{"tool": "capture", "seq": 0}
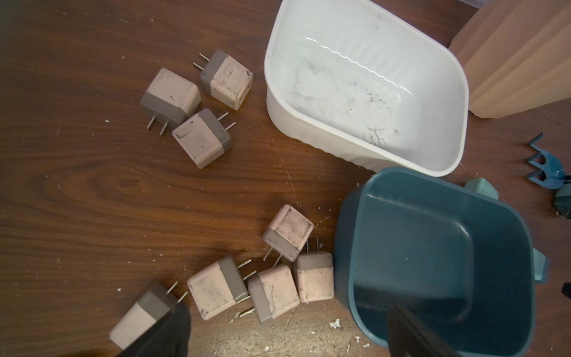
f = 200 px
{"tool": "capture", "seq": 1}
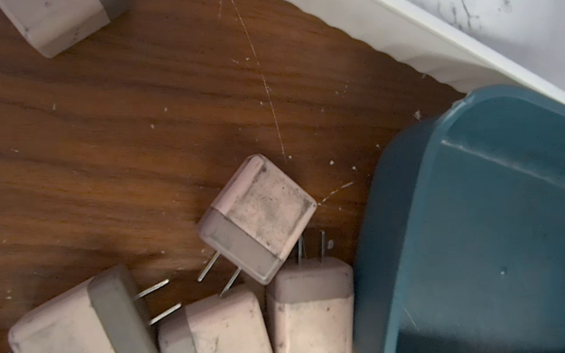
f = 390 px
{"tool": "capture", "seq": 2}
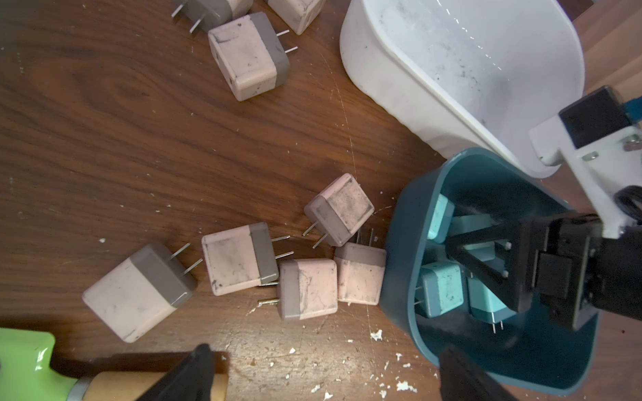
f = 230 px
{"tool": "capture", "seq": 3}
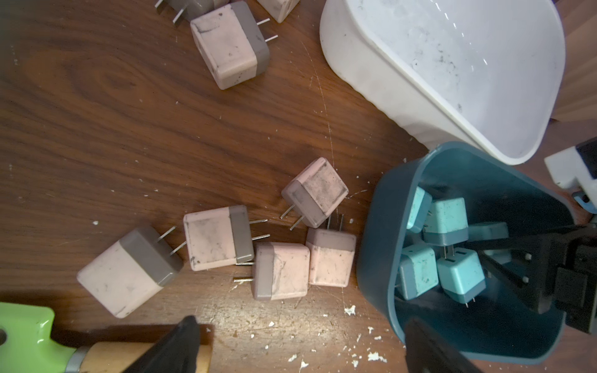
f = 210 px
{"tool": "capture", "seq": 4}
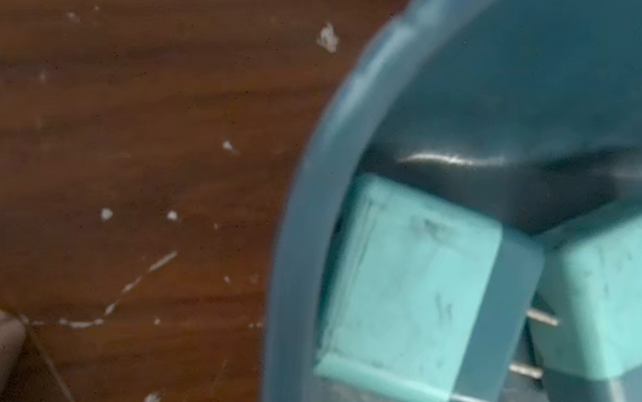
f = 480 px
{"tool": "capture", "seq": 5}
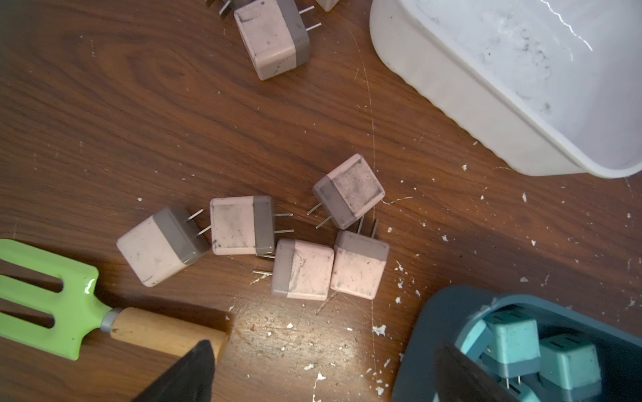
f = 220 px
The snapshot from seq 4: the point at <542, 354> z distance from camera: 12.0 cm
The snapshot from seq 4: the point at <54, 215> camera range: 10.5 cm
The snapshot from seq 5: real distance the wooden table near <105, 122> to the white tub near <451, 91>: 26.6 cm
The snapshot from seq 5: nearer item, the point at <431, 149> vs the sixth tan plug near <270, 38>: the sixth tan plug near <270, 38>
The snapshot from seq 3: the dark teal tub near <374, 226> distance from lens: 18.8 cm
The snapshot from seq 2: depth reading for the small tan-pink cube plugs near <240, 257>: 15.7 cm
